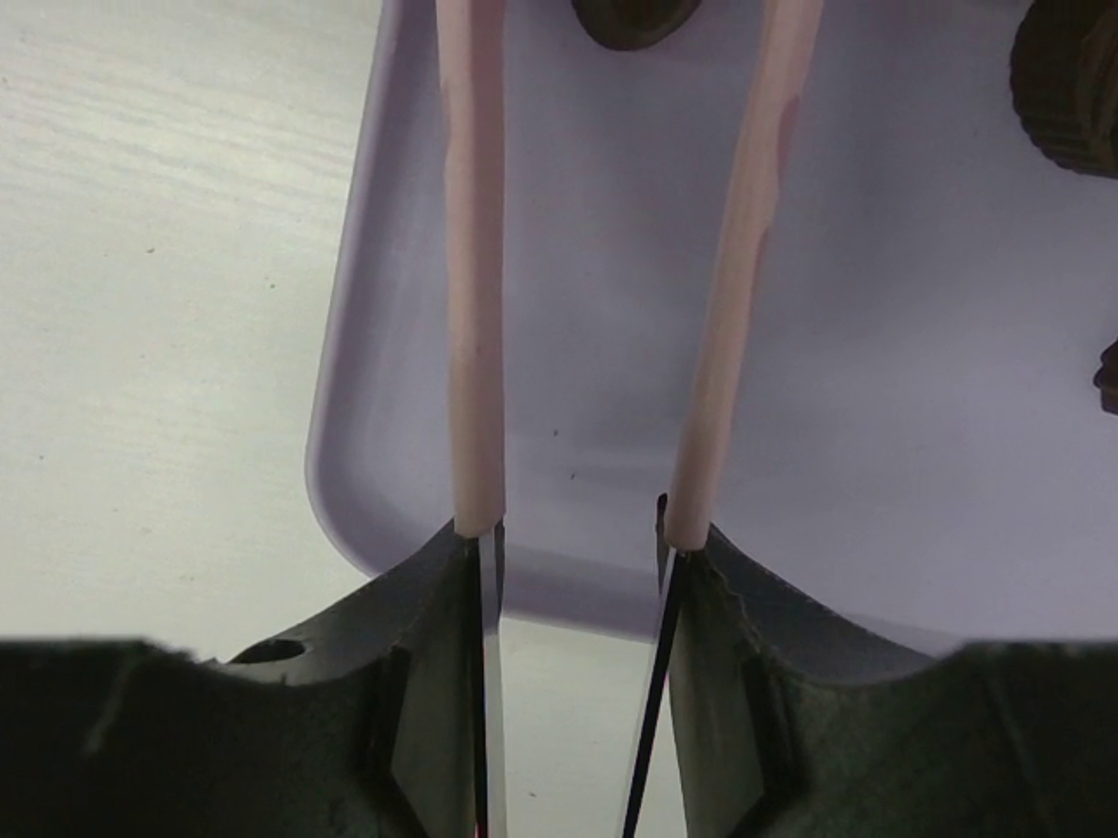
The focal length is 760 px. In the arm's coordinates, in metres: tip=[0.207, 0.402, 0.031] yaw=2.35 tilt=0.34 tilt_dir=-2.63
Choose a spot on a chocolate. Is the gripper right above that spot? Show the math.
Chocolate: pixel (1117, 82)
Where the gripper would land: (571, 450)
Error right in the picture ~ 0.087 m
Error up in the picture ~ 0.076 m
Picture right, in the arm's axes = (cos(yaw), sin(yaw)) = (cos(2.35), sin(2.35)) = (-0.703, 0.711)
Picture up, in the arm's axes = (-sin(yaw), cos(yaw)) = (-0.711, -0.703)
Move = error right * picture right + error up * picture up = 0.087 * (-0.703, 0.711) + 0.076 * (-0.711, -0.703) = (-0.115, 0.008) m
Target = tip + move = (0.207, 0.402) + (-0.115, 0.008) = (0.092, 0.410) m
Length of the move = sqrt((-0.115)**2 + 0.008**2) = 0.115 m
Lined up (within 0.02 m)? 0.115 >= 0.02, so no
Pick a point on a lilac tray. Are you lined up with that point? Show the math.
Lilac tray: pixel (973, 510)
Where the gripper would land: (571, 450)
Error right in the picture ~ 0.098 m
Error up in the picture ~ -0.023 m
Picture right, in the arm's axes = (cos(yaw), sin(yaw)) = (cos(2.35), sin(2.35)) = (-0.703, 0.711)
Picture up, in the arm's axes = (-sin(yaw), cos(yaw)) = (-0.711, -0.703)
Move = error right * picture right + error up * picture up = 0.098 * (-0.703, 0.711) + (-0.023) * (-0.711, -0.703) = (-0.053, 0.086) m
Target = tip + move = (0.207, 0.402) + (-0.053, 0.086) = (0.154, 0.488) m
Length of the move = sqrt((-0.053)**2 + 0.086**2) = 0.101 m
Lined up (within 0.02 m)? 0.101 >= 0.02, so no
